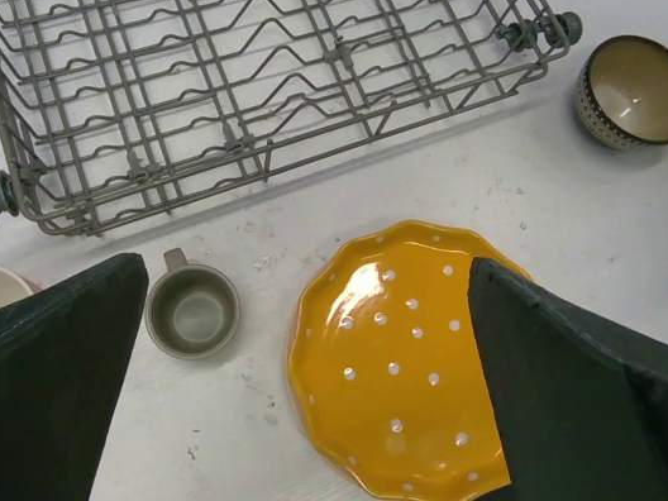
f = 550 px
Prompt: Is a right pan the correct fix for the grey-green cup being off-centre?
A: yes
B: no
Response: B

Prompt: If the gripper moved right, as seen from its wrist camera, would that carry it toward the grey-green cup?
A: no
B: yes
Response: A

